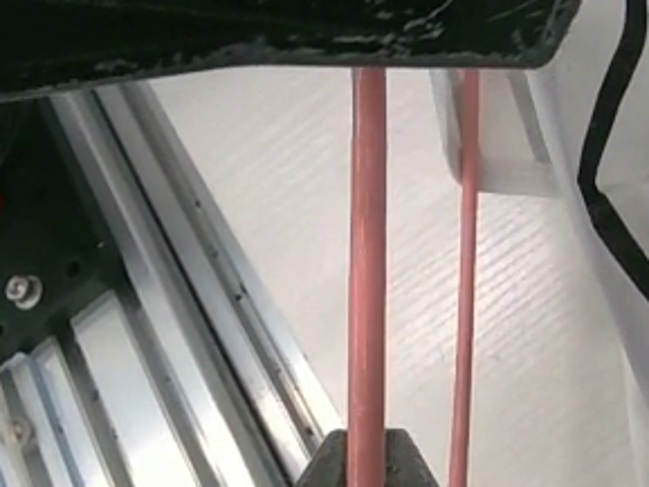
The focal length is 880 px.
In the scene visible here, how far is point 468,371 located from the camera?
257 millimetres

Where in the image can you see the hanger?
[367, 261]

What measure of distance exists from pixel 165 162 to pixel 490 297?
0.150m

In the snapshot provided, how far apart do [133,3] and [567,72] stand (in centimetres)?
11.8

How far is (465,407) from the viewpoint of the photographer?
0.253 m

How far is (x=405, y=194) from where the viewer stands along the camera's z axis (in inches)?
11.57

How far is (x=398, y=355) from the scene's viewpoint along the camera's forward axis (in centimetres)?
27.3

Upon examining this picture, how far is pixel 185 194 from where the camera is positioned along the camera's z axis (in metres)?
0.344

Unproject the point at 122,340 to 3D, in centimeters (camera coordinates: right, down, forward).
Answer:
(-7.3, 3.6, 32.5)

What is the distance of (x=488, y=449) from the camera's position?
0.249 meters

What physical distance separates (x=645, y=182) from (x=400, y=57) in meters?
0.109

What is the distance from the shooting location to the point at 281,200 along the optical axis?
316 millimetres

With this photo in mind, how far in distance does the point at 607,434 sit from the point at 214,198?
6.61 inches

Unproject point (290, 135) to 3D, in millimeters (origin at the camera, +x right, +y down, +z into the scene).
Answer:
(-12, -38, 325)

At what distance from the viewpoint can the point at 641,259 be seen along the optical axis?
17.6cm

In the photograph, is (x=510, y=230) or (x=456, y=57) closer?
(x=456, y=57)

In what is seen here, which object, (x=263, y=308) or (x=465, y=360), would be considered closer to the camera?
(x=465, y=360)

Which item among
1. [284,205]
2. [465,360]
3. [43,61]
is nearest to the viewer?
[43,61]
